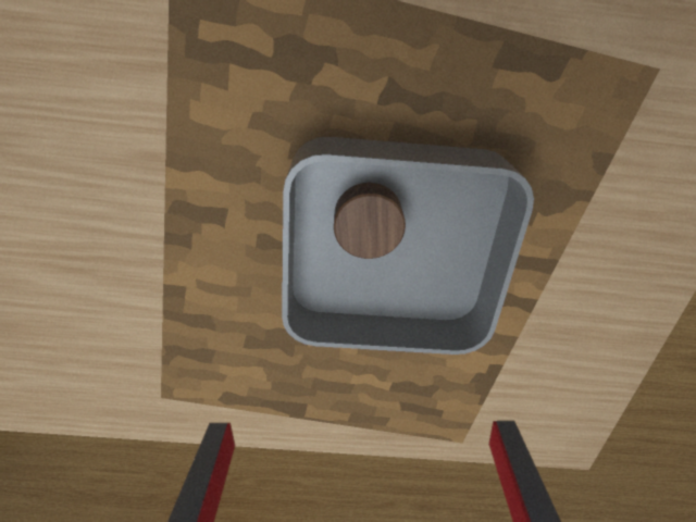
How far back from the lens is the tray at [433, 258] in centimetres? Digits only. 29.2
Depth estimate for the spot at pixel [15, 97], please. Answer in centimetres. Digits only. 24.4
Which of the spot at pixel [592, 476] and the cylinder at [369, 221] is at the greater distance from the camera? spot at pixel [592, 476]
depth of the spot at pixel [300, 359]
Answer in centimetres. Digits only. 33.9
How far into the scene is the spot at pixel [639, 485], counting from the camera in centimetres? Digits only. 144.2
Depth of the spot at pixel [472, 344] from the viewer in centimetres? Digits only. 29.0
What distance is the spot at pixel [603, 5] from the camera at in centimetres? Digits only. 22.4
